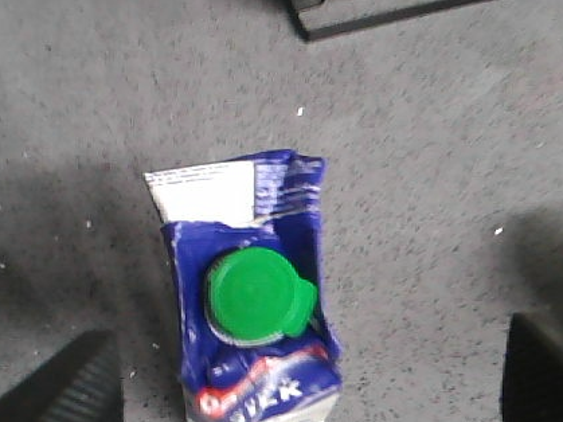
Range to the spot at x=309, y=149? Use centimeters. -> 47.8cm or so.
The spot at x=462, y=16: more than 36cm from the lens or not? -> Yes
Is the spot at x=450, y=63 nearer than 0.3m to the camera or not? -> No
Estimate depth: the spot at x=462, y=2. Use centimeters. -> Looks like 54.2cm.
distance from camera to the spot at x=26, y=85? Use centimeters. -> 49.1cm or so.
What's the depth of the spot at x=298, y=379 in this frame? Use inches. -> Estimated at 10.6in.
